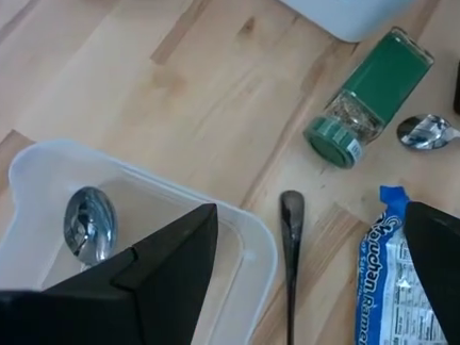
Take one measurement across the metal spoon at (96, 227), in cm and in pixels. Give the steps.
Real size: about 3.1 cm
Opposite edges: (63, 227), (115, 227)
Size in the image = 115 - 63 = 52 px
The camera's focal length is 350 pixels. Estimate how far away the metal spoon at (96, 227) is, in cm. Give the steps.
Distance from the camera = focal length * real size / size in the image = 350 * 3.1 / 52 = 20.9 cm
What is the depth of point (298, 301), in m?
0.255
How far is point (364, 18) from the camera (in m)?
0.248
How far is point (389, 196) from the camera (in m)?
0.251
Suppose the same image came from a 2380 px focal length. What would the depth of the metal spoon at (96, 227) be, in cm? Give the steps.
Distance from the camera = focal length * real size / size in the image = 2380 * 3.1 / 52 = 141.9 cm
